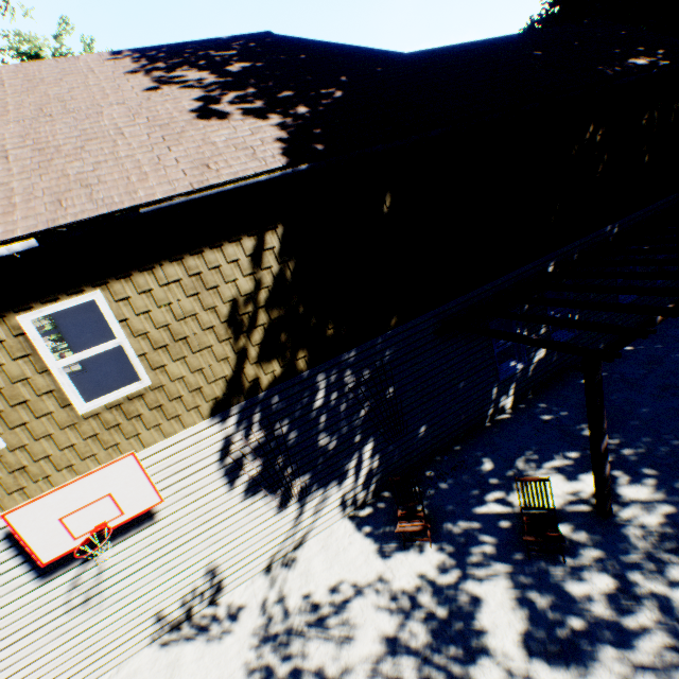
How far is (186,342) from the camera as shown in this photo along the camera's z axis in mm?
5555

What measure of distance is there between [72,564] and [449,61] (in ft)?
43.2

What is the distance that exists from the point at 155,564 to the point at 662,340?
538 inches

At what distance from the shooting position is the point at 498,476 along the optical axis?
7.20 meters

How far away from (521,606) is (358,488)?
3.44 metres

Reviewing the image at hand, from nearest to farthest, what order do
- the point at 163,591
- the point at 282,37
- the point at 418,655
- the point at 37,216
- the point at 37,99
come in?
the point at 37,216, the point at 418,655, the point at 163,591, the point at 37,99, the point at 282,37

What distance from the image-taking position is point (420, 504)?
7168 millimetres

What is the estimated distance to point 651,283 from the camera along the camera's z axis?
35.4 feet

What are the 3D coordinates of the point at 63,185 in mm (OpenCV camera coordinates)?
(-4064, -2270, 4992)

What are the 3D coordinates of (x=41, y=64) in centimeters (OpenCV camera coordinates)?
(-691, -640, 789)

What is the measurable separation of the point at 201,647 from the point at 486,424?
752 cm

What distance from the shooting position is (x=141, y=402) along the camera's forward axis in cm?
545

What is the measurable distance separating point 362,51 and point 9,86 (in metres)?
8.05

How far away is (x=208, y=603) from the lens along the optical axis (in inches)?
257

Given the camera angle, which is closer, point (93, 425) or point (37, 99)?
point (93, 425)

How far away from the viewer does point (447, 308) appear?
7625 millimetres

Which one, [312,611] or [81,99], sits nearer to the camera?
[312,611]

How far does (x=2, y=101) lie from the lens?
6.66 meters

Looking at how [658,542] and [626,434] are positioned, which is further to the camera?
[626,434]

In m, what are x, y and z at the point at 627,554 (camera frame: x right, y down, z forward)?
(4.39, 3.27, 5.17)

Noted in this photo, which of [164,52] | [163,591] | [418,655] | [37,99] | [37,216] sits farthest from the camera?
[164,52]

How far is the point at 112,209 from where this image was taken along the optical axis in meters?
4.67

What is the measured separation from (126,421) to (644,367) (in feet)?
39.1
